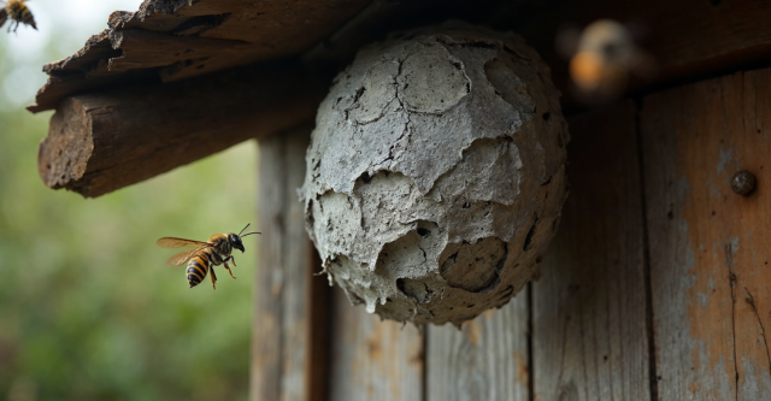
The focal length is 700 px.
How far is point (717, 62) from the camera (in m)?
0.43
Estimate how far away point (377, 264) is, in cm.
40.4
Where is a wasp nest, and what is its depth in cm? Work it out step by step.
Location: (437, 172)
Edge pixels: (394, 319), (478, 28)
Apparent size = √((478 − 394)² + (319 − 28)²) = 303 px
True size ≈ 17.5 cm
Distance = focal length × true size ÷ apparent size = 700 × 17.5 ÷ 303 = 40.4 cm
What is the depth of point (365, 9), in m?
0.45
